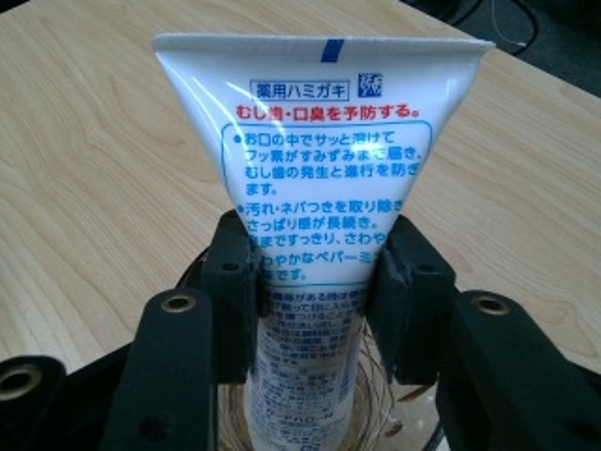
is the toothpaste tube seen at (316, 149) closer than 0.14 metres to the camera yep
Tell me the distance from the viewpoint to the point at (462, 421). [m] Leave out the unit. 0.068
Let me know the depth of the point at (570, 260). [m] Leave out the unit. 0.231
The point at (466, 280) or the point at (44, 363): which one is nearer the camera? point at (44, 363)
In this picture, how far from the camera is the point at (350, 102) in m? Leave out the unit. 0.077
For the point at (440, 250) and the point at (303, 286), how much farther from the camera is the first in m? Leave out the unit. 0.146
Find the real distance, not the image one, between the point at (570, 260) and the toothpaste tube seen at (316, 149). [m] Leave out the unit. 0.213
